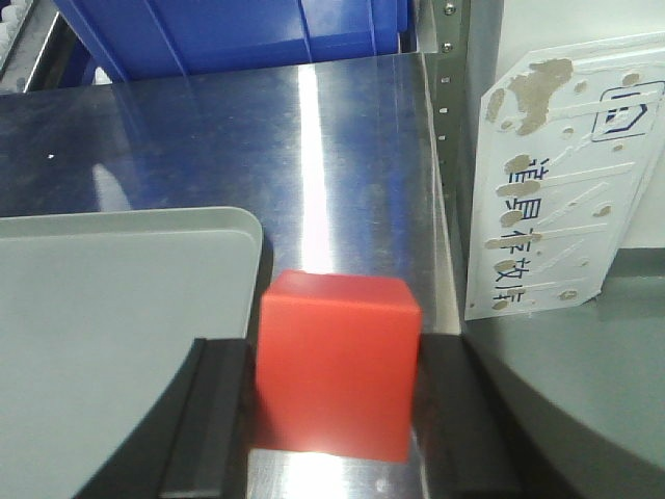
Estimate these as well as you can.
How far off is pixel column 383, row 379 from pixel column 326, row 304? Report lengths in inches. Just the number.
0.8
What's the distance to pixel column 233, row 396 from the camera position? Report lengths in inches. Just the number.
3.5
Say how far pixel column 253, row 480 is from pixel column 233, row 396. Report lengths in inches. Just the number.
8.6
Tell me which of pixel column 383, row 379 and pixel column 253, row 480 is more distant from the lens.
pixel column 253, row 480
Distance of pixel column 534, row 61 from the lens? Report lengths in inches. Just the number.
28.3
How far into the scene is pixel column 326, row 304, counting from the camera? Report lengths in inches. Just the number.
4.0
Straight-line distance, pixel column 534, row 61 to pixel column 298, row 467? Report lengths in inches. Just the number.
25.3
